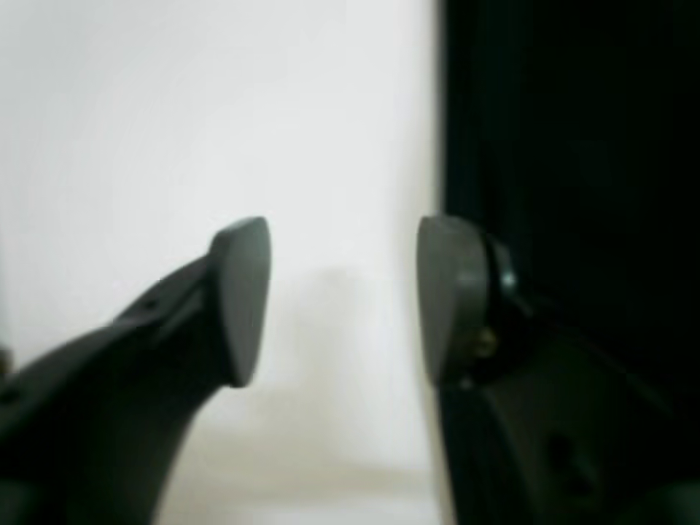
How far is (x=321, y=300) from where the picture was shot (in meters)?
0.18

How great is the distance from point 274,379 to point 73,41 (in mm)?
262

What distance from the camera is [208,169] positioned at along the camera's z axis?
0.683 ft

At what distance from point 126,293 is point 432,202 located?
7.82 inches

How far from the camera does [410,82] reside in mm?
153

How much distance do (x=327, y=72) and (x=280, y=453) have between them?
185mm

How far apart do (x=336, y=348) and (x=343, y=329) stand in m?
0.01

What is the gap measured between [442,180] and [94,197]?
0.23 m

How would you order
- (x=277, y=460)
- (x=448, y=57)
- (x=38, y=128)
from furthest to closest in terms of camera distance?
(x=38, y=128)
(x=277, y=460)
(x=448, y=57)

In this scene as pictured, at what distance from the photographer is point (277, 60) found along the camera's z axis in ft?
0.60

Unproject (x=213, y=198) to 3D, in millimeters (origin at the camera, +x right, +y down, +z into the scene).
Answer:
(-71, -33, 207)

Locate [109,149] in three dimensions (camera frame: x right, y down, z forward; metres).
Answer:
(-0.150, -0.071, 0.249)

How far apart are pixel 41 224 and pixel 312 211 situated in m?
0.24

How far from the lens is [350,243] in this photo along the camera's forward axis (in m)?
0.17

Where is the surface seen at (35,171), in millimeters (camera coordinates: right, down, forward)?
(-234, -67, 295)

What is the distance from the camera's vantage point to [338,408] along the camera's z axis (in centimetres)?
18.9

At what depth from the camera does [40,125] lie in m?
0.29

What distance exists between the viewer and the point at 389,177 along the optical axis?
0.16 m

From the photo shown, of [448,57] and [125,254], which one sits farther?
[125,254]

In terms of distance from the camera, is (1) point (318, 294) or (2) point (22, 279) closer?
(1) point (318, 294)

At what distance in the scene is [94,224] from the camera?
260mm

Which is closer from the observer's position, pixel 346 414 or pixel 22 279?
pixel 346 414

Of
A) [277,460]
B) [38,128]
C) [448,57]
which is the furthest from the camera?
[38,128]
